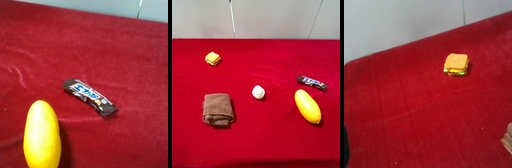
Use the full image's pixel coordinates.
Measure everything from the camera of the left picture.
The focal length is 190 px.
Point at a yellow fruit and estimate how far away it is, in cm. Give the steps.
Position in the image: (42, 136)
Edge pixels: (24, 135), (59, 135)
Size in the image = 59 - 24 = 35 px
Real size ~ 5.9 cm
Depth = focal length * real size / size in the image = 190 * 5.9 / 35 = 32.0 cm
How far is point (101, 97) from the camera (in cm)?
41.8
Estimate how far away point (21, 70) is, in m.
0.518
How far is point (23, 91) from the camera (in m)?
0.465
